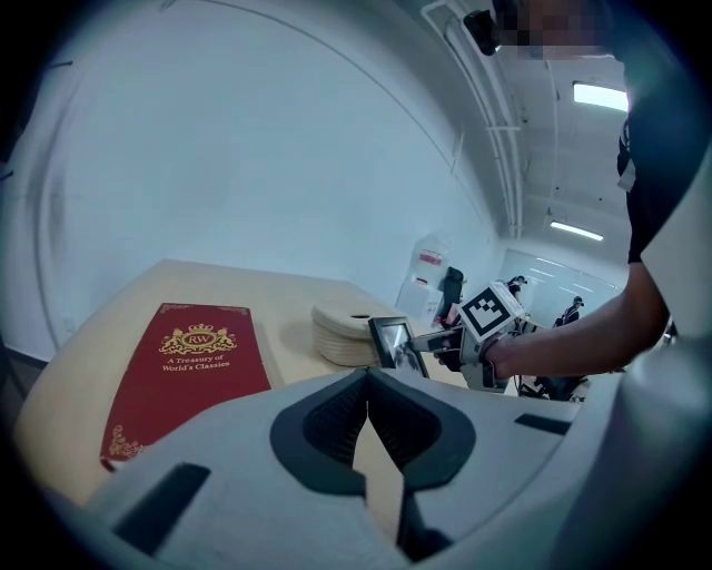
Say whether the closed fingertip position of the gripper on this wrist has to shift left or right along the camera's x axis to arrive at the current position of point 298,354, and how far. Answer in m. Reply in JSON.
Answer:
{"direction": "left", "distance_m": 0.126}

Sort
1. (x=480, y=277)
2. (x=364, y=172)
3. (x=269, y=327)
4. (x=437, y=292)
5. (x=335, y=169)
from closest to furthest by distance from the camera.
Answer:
(x=269, y=327)
(x=335, y=169)
(x=364, y=172)
(x=437, y=292)
(x=480, y=277)

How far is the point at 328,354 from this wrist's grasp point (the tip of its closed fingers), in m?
0.21

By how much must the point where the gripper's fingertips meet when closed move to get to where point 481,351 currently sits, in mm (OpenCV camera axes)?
(162, 40, 89)

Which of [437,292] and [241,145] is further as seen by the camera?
[437,292]

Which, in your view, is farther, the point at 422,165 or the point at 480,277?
the point at 480,277

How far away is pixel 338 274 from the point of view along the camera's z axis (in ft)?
3.52

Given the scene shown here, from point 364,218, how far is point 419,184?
0.68 meters

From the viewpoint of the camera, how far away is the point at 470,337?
0.700ft

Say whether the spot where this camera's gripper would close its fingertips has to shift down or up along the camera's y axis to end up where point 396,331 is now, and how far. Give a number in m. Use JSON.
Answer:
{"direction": "down", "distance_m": 0.033}

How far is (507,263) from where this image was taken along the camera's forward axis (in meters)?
3.69

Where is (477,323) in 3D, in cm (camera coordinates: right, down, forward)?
(16.5, 5.4, 20.7)

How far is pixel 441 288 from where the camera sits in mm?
2085

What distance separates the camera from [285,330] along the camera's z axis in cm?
36.1

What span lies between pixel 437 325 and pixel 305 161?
1.95 metres

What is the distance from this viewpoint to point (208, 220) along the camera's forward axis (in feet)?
1.79

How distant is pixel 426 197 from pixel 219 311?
164.3 centimetres

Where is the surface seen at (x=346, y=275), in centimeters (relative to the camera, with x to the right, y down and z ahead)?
(-9.3, -6.5, 111.4)

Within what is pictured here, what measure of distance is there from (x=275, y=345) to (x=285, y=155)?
0.83 m

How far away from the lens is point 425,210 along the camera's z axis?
4.649ft

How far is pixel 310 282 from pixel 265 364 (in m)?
0.62

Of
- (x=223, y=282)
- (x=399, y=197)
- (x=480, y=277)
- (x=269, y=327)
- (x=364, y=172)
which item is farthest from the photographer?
(x=480, y=277)

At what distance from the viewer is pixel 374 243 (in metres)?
1.17

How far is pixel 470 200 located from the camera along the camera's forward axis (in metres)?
1.98

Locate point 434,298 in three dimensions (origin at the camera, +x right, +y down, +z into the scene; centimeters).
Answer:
(65.4, 12.1, 141.8)

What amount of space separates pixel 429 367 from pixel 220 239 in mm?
913

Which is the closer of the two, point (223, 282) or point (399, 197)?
point (223, 282)
